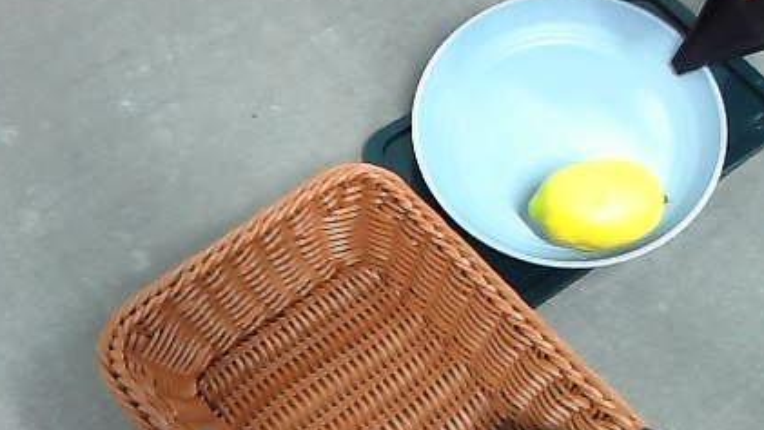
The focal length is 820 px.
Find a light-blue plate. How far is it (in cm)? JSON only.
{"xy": [550, 82], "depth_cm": 58.9}
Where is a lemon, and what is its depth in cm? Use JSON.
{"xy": [599, 202], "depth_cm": 49.1}
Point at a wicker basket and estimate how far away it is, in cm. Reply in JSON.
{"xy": [362, 369], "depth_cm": 48.8}
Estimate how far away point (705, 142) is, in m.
0.544
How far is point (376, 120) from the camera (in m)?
0.582
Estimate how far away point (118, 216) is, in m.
0.548
